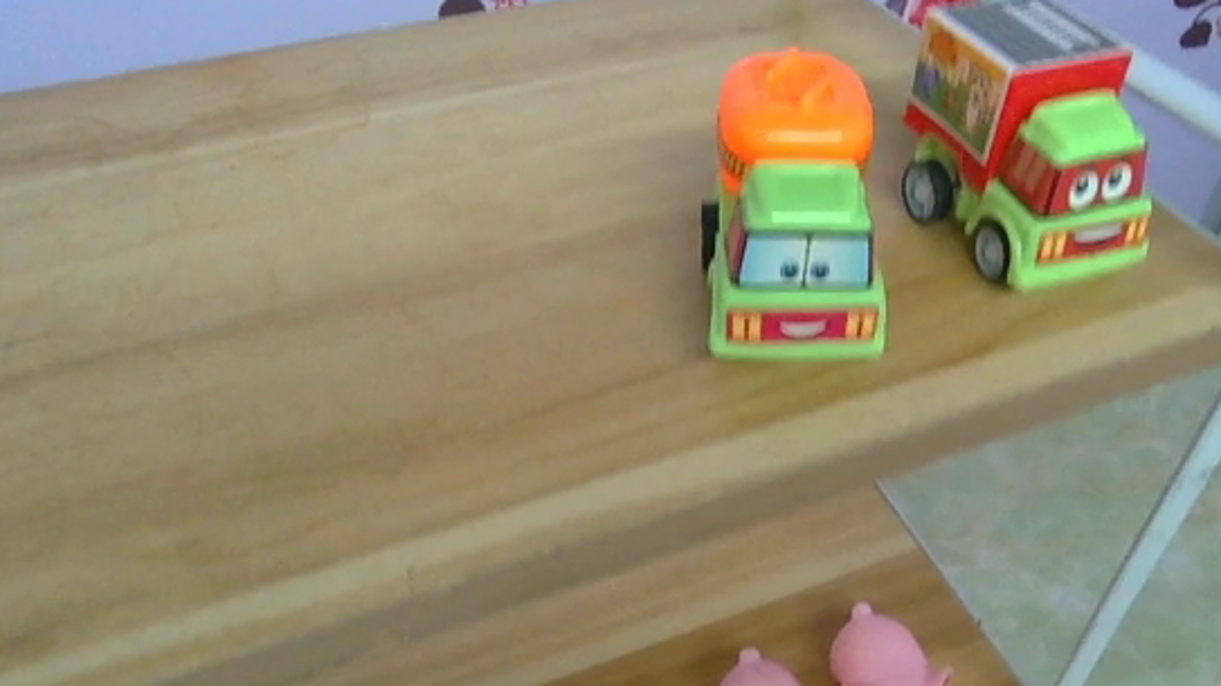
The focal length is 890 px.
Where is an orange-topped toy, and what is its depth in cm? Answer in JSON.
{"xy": [794, 277], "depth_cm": 14.2}
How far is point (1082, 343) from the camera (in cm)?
15.8
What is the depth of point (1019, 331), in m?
0.160
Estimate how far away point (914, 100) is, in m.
0.178
